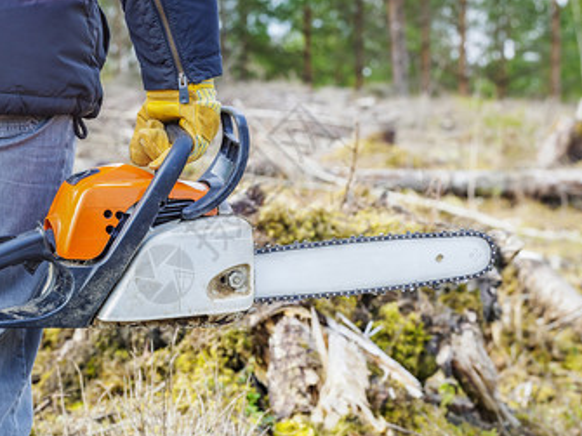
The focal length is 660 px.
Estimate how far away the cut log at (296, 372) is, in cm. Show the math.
Edge pixels: (289, 314), (288, 416)
Physical size ≈ 33.4 cm
Size in the image = √((289 - 288)² + (416 - 314)²) = 102 px
Distance from the camera = focal length · physical size / size in the image = 660 · 33.4 / 102 = 216.1 cm
